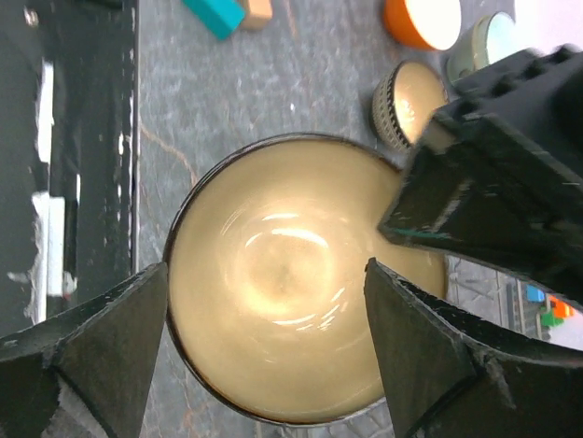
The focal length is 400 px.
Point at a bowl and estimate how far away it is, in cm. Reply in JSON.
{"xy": [273, 242], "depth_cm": 22.1}
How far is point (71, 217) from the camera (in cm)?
29.5
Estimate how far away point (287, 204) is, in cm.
21.3
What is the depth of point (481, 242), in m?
0.16
